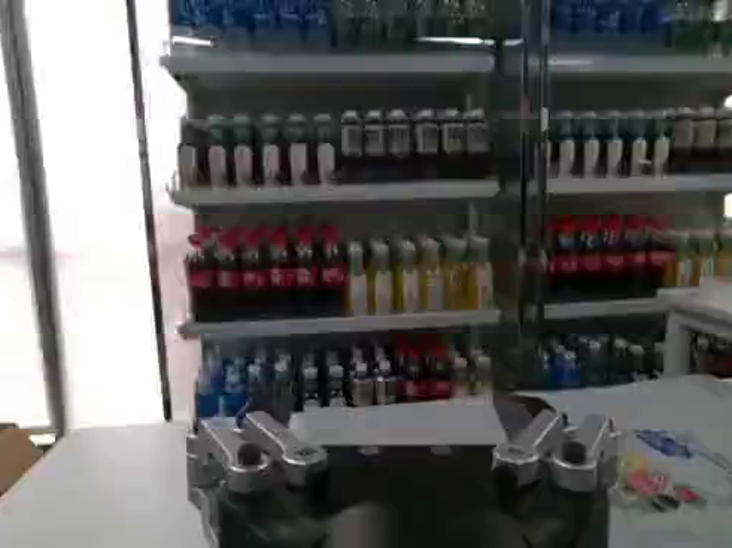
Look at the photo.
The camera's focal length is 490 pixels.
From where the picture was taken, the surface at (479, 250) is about 1.40 meters away.
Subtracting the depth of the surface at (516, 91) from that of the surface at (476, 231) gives 0.48 meters.
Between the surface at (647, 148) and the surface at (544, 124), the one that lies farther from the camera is the surface at (647, 148).
